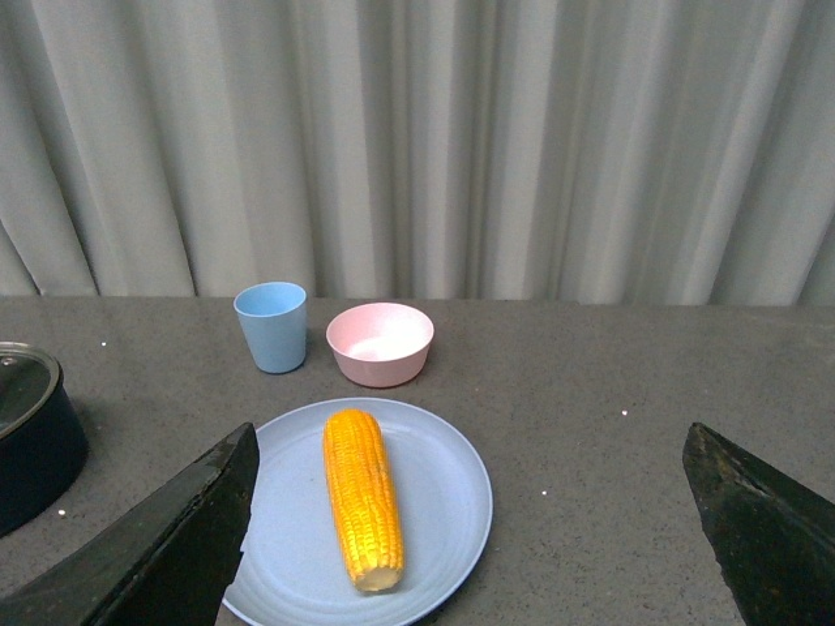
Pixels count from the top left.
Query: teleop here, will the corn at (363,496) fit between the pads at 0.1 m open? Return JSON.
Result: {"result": true}
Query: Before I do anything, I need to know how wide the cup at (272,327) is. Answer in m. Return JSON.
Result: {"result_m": 0.07}
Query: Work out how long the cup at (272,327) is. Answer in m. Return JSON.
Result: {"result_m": 0.11}
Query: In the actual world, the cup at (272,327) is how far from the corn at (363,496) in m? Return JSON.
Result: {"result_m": 0.23}
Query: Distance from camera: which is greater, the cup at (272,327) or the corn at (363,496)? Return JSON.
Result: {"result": "cup"}
